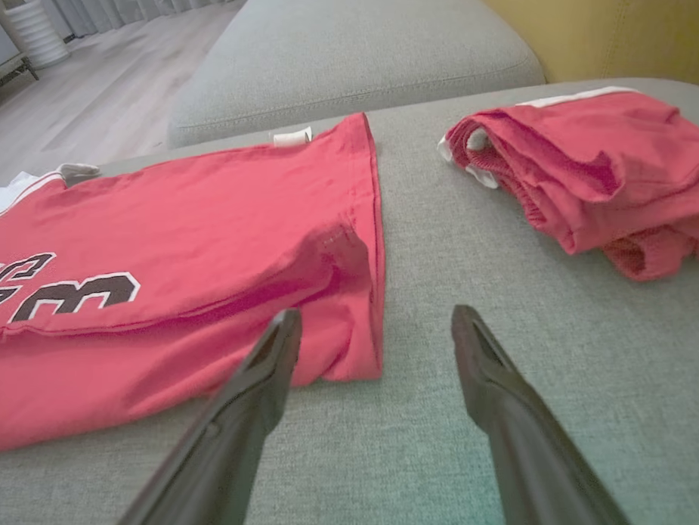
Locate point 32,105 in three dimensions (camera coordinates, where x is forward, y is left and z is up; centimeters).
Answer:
(206.3, 168.9, 83.5)

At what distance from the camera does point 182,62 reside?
205.8 cm

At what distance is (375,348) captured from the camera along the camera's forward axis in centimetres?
15.8

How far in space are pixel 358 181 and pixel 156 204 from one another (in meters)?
0.150

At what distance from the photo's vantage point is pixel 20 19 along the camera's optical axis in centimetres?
247.8

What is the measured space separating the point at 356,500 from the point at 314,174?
0.209 meters

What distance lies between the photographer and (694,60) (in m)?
0.402

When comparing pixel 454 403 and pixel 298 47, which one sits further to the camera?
pixel 298 47

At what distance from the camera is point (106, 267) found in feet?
0.778

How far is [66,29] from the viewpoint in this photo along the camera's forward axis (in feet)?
10.688

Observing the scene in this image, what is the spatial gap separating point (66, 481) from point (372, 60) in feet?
1.767

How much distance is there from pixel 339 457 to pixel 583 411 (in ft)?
0.318

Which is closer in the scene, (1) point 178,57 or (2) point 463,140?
(2) point 463,140

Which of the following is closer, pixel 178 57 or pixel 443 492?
pixel 443 492

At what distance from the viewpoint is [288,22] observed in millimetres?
693

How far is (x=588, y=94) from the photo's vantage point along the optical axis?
0.815ft

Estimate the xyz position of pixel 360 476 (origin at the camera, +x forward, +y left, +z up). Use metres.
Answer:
(0.135, -0.004, -0.081)

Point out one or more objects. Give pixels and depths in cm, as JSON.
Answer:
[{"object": "garment", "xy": [136, 289], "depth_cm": 21.8}, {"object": "yellow wall", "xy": [643, 24], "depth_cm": 39.3}]
